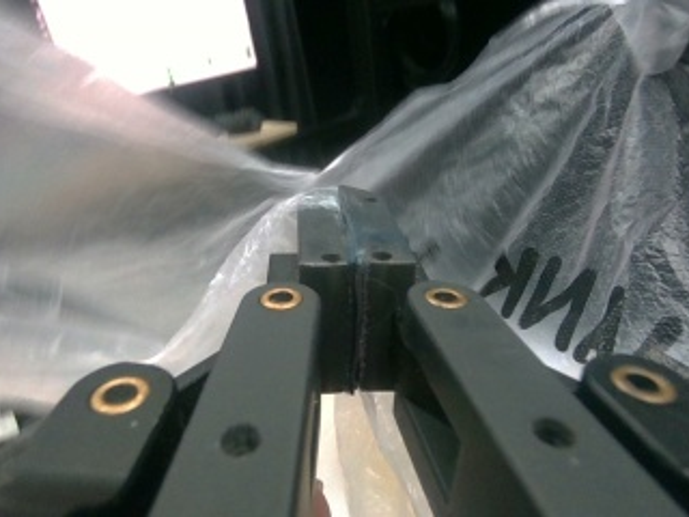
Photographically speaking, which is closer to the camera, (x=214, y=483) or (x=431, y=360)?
(x=214, y=483)

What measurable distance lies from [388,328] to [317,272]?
18mm

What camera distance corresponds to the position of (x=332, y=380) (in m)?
0.098

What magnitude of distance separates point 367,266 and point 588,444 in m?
0.049

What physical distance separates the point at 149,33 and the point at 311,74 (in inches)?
16.41

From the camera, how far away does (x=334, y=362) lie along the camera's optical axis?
97 millimetres

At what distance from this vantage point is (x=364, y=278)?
92mm

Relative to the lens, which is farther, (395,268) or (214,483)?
(395,268)

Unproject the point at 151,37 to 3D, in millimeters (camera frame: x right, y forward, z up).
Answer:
(-401, 938, 460)

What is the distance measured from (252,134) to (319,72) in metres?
0.247

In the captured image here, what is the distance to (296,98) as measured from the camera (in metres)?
1.228

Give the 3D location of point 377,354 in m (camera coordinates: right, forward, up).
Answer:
(0.007, 0.096, -0.020)

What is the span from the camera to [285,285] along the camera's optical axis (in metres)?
0.084

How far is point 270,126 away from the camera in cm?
130.6

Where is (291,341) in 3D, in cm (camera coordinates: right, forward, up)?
(-0.8, 6.8, -1.2)

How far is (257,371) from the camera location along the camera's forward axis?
0.062m

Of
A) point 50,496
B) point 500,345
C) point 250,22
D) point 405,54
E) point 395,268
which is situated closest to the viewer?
point 50,496

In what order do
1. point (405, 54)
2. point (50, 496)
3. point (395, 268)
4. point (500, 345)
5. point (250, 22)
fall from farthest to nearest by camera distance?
point (405, 54) → point (250, 22) → point (395, 268) → point (500, 345) → point (50, 496)

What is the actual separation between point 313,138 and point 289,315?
1241 millimetres

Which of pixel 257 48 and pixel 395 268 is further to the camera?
pixel 257 48

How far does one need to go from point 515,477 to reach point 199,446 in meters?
0.033

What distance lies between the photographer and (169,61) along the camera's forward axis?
95.7 centimetres

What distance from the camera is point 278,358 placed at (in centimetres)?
6.4
